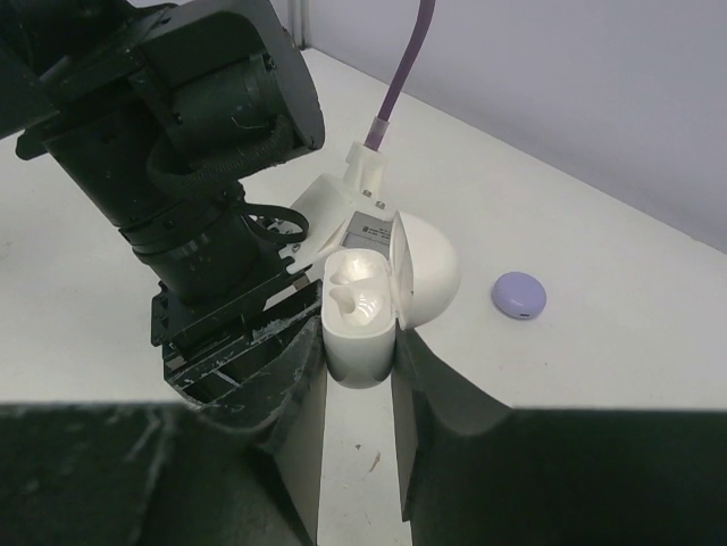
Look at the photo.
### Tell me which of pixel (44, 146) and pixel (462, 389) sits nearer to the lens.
Pixel (462, 389)

